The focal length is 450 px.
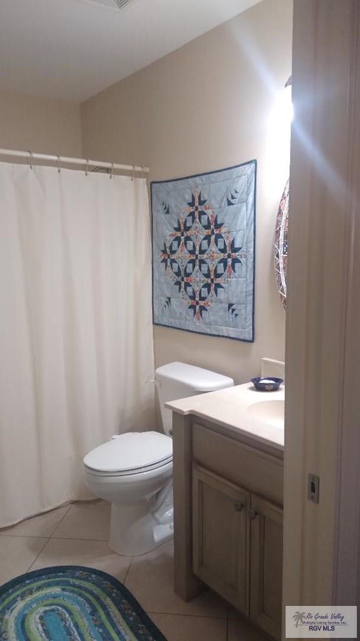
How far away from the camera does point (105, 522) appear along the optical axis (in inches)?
87.7

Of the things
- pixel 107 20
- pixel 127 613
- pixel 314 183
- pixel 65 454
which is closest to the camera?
pixel 314 183

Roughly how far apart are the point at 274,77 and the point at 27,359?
65.2 inches

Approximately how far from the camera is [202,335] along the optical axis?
88.7 inches

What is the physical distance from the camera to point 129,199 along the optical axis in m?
2.44

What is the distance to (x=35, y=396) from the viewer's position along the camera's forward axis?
2.27 m

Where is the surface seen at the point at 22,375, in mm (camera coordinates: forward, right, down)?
(2211, -767, 267)

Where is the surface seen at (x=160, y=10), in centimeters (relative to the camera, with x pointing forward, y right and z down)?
(188, -8, -128)

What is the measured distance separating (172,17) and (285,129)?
0.73 meters

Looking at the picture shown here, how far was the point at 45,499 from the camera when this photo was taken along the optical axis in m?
2.34

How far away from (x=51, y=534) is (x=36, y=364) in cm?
81

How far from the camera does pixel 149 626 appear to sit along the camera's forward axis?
159 centimetres

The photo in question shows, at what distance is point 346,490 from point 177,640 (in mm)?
1049

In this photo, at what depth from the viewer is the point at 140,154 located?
2539 mm

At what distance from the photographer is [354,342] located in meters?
0.83

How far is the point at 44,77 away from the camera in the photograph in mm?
2543

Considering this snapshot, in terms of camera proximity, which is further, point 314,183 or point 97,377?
point 97,377

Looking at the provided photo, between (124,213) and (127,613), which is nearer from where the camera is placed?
(127,613)

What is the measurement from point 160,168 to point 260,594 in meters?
1.97

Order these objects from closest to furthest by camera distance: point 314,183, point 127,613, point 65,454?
point 314,183 < point 127,613 < point 65,454

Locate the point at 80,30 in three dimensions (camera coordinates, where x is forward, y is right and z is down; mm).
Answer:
(2049, -448, -1307)

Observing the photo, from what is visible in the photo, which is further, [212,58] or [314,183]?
[212,58]

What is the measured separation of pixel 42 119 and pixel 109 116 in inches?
18.4
